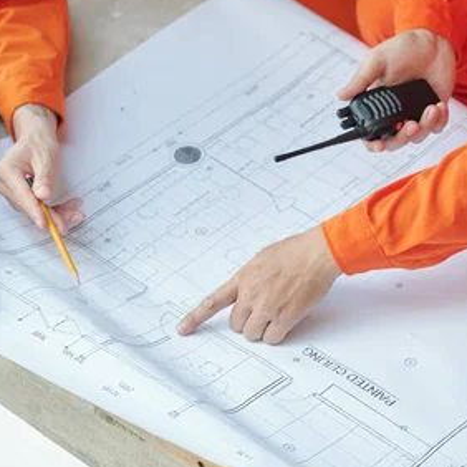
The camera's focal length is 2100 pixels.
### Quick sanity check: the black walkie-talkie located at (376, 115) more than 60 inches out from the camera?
Yep.

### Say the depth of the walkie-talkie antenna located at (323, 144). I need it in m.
2.329 metres.

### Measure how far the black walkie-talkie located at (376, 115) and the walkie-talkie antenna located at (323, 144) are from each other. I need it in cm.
6.8 centimetres.

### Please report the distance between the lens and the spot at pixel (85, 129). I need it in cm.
244.7 centimetres.

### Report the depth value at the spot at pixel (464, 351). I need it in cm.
220.8 centimetres.

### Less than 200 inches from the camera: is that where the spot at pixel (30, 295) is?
Yep.

